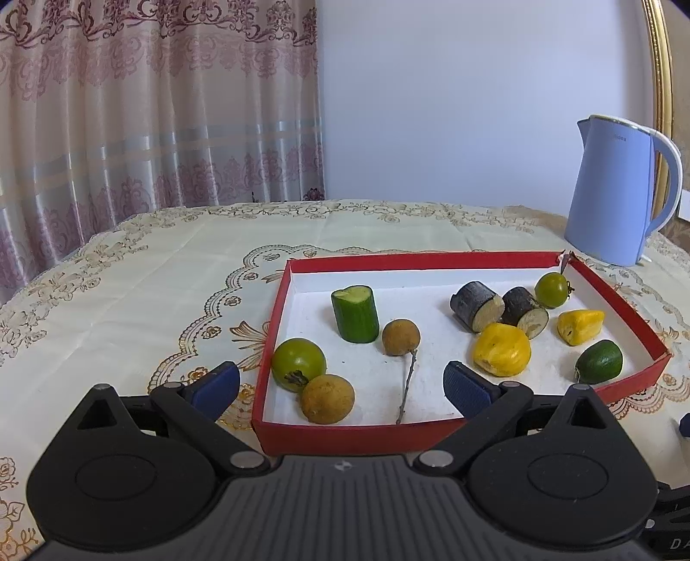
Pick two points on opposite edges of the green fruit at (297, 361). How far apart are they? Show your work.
Real size ≈ 3.4 cm
Opposite edges: (275, 379), (317, 346)
Size in pixels = √((317 − 275)² + (379 − 346)²) = 53 px
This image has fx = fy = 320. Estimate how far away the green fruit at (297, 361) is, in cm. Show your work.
Depth = focal length × real size / size in pixels = 320 × 3.4 / 53 = 20.5 cm
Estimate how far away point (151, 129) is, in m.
0.678
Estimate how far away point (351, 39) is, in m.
0.988
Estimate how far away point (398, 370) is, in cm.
21.9
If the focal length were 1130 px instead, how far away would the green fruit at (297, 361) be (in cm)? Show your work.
Depth = focal length × real size / size in pixels = 1130 × 3.4 / 53 = 72.5 cm
